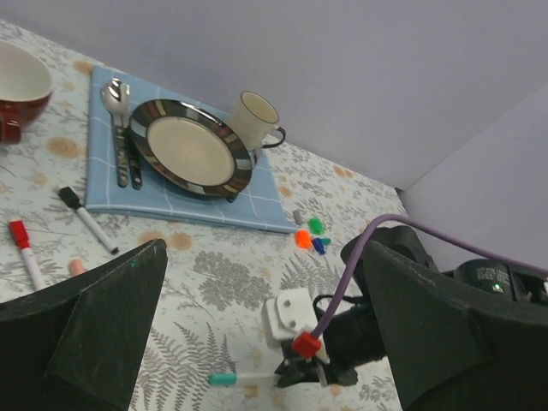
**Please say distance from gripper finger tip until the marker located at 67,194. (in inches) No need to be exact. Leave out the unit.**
14

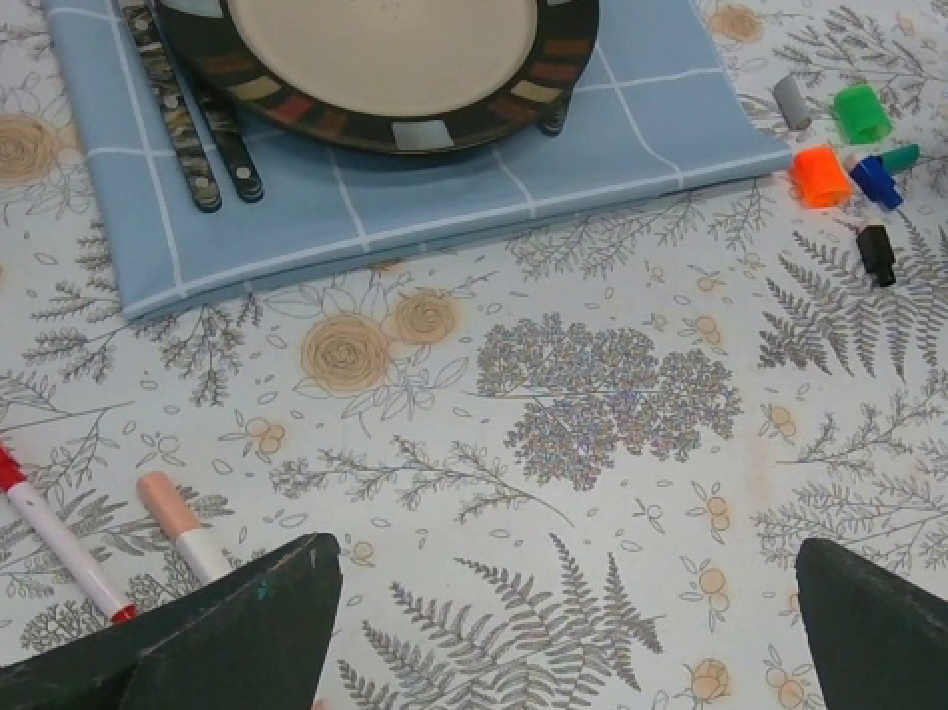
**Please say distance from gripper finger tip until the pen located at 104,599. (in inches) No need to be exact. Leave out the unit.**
9

